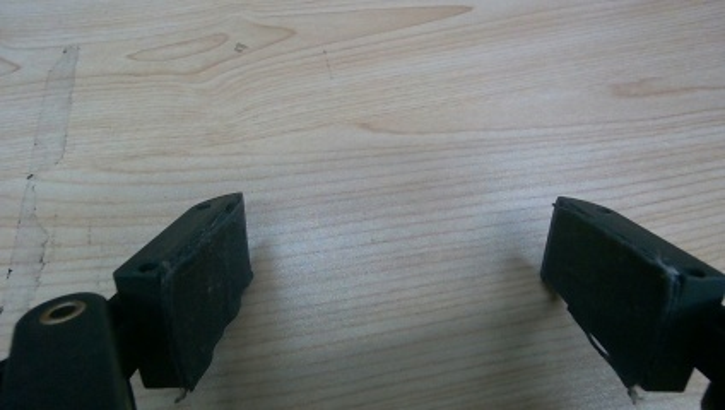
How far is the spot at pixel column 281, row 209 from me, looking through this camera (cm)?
Depth: 13.9 cm.

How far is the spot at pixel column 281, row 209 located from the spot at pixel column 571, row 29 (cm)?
Around 16.0 cm.

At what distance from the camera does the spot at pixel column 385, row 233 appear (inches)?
Around 5.3 in.

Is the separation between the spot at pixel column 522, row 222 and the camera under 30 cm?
Yep.

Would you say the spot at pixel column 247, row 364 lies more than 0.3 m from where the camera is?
Nope.

